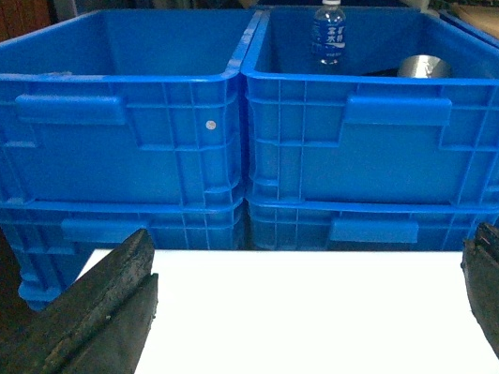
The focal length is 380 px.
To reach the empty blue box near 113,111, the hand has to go left.
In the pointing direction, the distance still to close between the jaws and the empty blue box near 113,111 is 26.2 cm.
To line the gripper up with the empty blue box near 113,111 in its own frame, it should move 16.6 cm to the left and 7.5 cm down.
